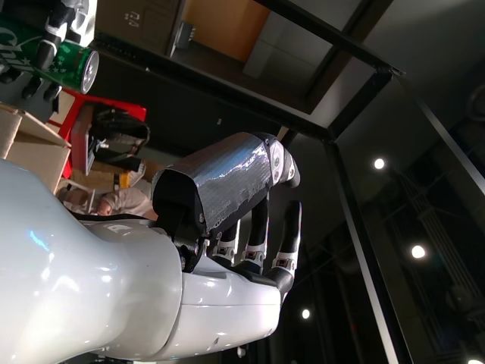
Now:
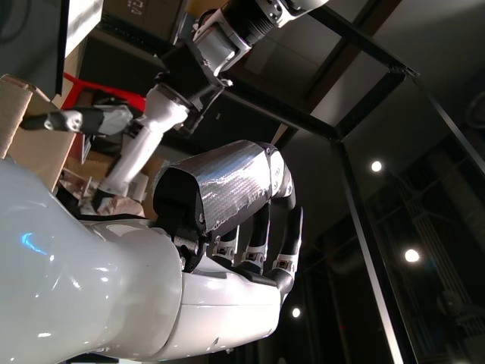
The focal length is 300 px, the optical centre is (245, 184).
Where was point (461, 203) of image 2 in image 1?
[467, 197]
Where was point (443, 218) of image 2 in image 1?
[449, 213]
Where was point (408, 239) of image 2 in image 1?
[414, 235]
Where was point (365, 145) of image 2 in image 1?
[367, 144]
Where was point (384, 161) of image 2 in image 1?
[387, 158]
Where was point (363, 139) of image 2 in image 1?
[364, 137]
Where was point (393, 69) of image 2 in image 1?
[380, 69]
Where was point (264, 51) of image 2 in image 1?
[262, 55]
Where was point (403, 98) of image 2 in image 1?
[403, 95]
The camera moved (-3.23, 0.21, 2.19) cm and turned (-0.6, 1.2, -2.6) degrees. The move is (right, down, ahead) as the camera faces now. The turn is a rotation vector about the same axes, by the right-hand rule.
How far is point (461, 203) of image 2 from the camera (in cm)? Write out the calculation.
Match in image 1: (467, 197)
Lens distortion: small
Corrected for the turn = (467, 197) rotated by (0.6, -1.2, 2.6) degrees = (457, 203)
Parallax in x = 457 - 461 = -4 px, too small to triangulate
Depth ~ 297.6 cm
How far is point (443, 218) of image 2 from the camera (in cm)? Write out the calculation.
Match in image 1: (449, 213)
Lens distortion: small
Corrected for the turn = (449, 213) rotated by (0.6, -1.2, 2.6) degrees = (438, 218)
Parallax in x = 438 - 443 = -5 px, too small to triangulate
Depth ~ 309.5 cm
